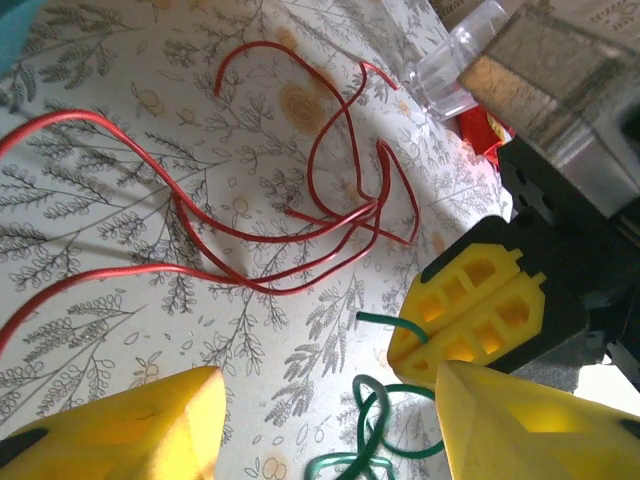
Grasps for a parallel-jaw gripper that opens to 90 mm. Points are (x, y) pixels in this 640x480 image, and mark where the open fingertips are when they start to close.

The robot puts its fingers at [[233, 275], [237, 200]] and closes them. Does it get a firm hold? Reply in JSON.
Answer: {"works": true}

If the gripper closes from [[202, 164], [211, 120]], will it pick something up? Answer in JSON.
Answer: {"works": false, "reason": "misses"}

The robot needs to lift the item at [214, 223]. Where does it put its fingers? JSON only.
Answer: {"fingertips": [[230, 262], [238, 213]]}

